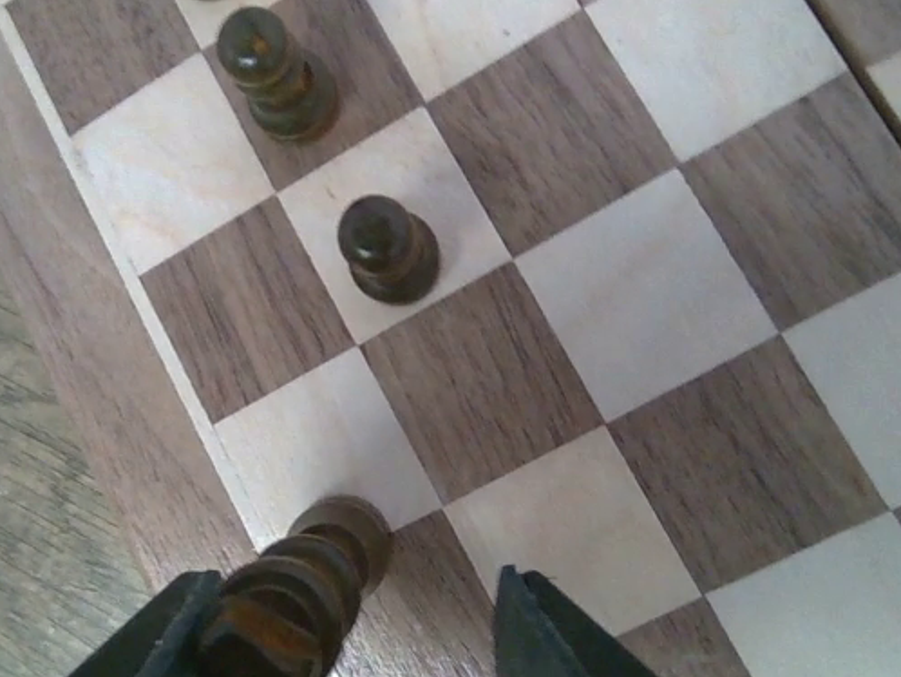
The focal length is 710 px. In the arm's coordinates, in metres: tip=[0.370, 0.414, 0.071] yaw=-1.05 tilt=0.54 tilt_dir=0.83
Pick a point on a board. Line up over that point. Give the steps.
Board: at (650, 395)
Spot straight below the gripper: (359, 613)
Error right in the picture ≈ 0.043 m
Error up in the picture ≈ 0.029 m
Picture right, in the arm's axes = (cos(yaw), sin(yaw)) = (cos(-1.05), sin(-1.05)) = (0.498, -0.867)
Picture up, in the arm's axes = (-sin(yaw), cos(yaw)) = (0.867, 0.498)
Move = error right × picture right + error up × picture up = 0.043 × (0.498, -0.867) + 0.029 × (0.867, 0.498) = (0.047, -0.023) m
Target = tip + move = (0.370, 0.414) + (0.047, -0.023) = (0.417, 0.391) m
Length of the move = √(0.047² + (-0.023)²) = 0.052 m
Already lined up (within 0.02 m)? 0.052 ≥ 0.02, so no
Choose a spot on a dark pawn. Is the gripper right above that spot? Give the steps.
Dark pawn: at (288, 85)
Spot straight below the gripper: (359, 613)
Error right in the picture ≈ -0.012 m
Error up in the picture ≈ 0.076 m
Picture right, in the arm's axes = (cos(yaw), sin(yaw)) = (cos(-1.05), sin(-1.05)) = (0.498, -0.867)
Picture up, in the arm's axes = (-sin(yaw), cos(yaw)) = (0.867, 0.498)
Move = error right × picture right + error up × picture up = -0.012 × (0.498, -0.867) + 0.076 × (0.867, 0.498) = (0.060, 0.048) m
Target = tip + move = (0.370, 0.414) + (0.060, 0.048) = (0.430, 0.462) m
Length of the move = √(0.060² + 0.048²) = 0.077 m
Lined up (within 0.02 m)? 0.077 ≥ 0.02, so no
